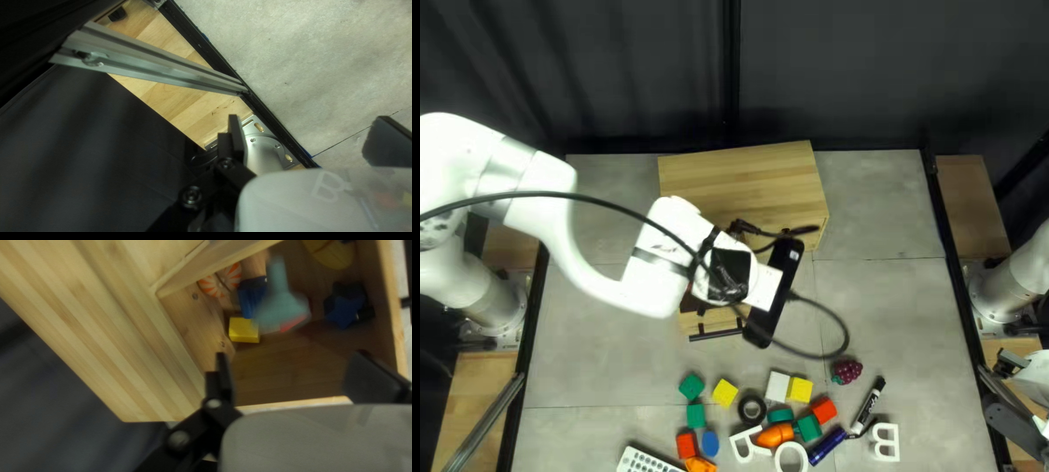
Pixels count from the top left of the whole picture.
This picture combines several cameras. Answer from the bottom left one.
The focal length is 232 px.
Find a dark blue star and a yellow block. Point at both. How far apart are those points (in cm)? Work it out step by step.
Dark blue star: pixel (345, 308), depth: about 25.3 cm
Yellow block: pixel (243, 330), depth: about 31.5 cm
Difference in the image plane: about 10.2 cm
Depth difference = 31.5 - 25.3 = 6.2 cm
Distance = sqrt(difference in the image plane^2 + depth difference^2) = sqrt(10.2^2 + 6.2^2) = 11.9 cm
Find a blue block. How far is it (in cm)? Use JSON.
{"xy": [250, 296], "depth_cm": 28.0}
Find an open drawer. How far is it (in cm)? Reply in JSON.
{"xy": [392, 308], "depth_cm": 14.7}
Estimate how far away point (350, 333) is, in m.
0.260
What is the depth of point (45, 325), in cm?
25.0
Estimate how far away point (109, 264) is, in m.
0.181
